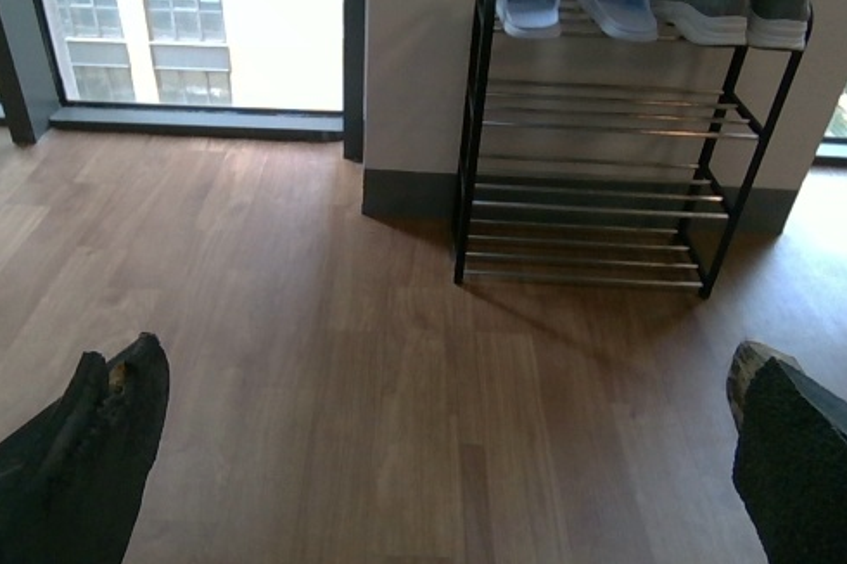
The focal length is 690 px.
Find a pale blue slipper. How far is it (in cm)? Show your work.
Position in the image: (616, 0)
Edge pixels: (583, 7), (649, 7)
Size in the image = 649 - 583 = 66 px
Real size ≈ 9.9 cm
Depth = focal length · real size / size in the image = 690 · 9.9 / 66 = 103.5 cm
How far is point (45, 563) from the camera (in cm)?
7.0
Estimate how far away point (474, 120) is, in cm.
113.5
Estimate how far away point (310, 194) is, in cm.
147.7
